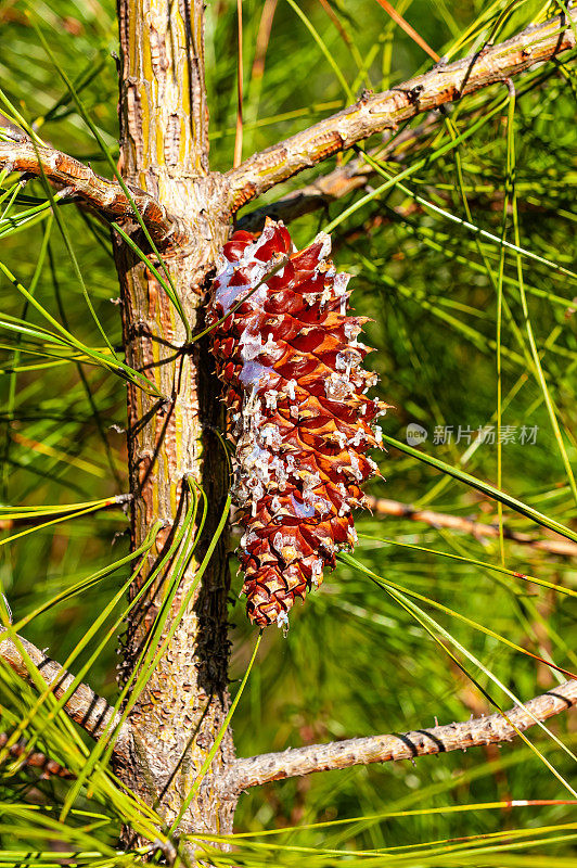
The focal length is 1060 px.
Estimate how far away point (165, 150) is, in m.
0.386
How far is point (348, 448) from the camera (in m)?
0.359
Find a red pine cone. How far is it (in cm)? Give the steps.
Pixel: (293, 412)
Edges: (280, 224), (286, 624)
Size in pixels = √((286 - 280)² + (624 - 224)²) = 400 px
Physical size ≈ 13.5 cm
Distance from the camera = focal length · physical size / size in pixels = 1060 · 13.5 / 400 = 35.8 cm
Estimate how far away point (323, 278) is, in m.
0.360
